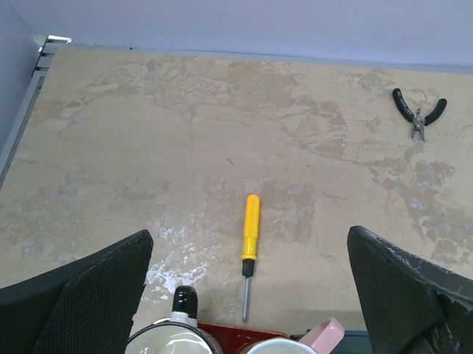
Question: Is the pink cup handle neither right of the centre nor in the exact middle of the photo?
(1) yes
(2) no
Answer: (2)

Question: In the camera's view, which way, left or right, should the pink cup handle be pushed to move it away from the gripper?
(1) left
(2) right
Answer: (2)

